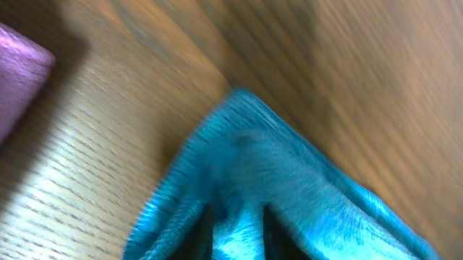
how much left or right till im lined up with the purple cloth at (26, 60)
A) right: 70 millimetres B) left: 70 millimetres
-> B
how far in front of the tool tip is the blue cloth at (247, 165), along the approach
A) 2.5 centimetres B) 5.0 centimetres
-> B
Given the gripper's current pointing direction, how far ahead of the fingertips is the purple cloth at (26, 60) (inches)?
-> 0.5 inches
